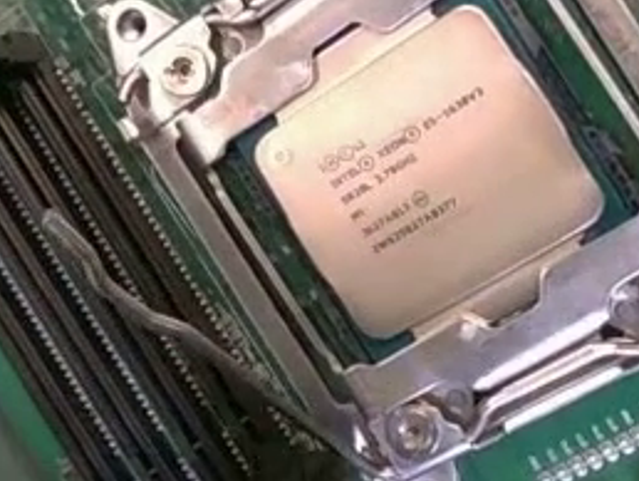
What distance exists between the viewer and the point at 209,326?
17.1 cm

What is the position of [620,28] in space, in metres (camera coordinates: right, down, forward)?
(0.045, -0.032, 0.150)

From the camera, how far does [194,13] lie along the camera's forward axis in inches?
6.45

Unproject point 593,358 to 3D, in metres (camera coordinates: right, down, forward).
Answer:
(0.042, 0.018, 0.156)

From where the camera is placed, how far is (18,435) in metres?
0.182

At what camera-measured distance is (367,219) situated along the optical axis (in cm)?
15.6

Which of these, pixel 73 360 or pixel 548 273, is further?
pixel 73 360

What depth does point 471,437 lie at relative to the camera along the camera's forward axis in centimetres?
16.2

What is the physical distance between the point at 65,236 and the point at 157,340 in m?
0.025

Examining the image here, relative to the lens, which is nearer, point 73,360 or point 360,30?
point 360,30

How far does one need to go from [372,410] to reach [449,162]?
43 millimetres

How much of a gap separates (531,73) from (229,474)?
85 mm

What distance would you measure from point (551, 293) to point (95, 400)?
8.3 cm

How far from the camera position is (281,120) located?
6.19 inches

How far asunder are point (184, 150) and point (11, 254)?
0.039 meters

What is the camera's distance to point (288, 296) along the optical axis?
165mm

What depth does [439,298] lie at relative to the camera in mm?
157

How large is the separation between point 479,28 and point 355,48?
1.9 centimetres

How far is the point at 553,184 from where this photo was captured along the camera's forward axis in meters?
0.151

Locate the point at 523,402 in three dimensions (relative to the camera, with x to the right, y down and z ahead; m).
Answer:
(0.032, 0.026, 0.159)
